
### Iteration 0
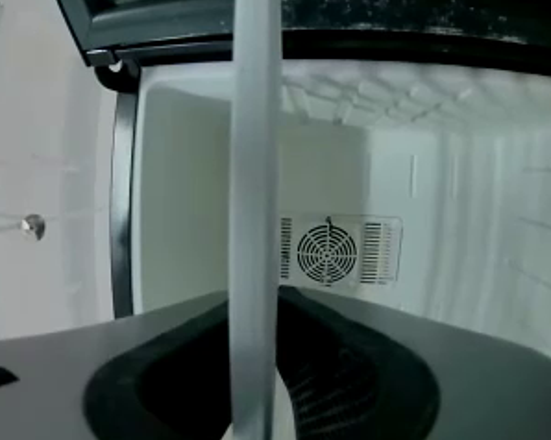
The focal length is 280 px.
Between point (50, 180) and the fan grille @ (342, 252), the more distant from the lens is point (50, 180).
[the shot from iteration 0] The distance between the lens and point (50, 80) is 180.4 centimeters.
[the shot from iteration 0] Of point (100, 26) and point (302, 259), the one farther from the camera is point (302, 259).

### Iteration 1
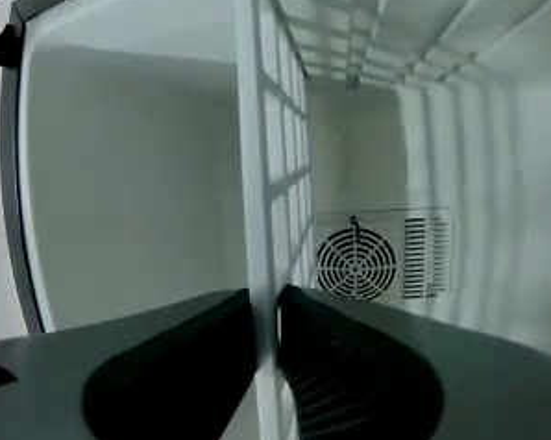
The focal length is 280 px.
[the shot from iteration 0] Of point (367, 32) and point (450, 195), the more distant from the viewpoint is point (450, 195).
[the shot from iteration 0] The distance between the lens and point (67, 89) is 198.7 centimeters.
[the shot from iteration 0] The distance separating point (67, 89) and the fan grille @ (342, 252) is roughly 282.8 centimeters.
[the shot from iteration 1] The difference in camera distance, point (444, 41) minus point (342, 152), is -13.0 centimeters.
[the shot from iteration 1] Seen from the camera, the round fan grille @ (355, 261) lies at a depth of 27.1 centimeters.
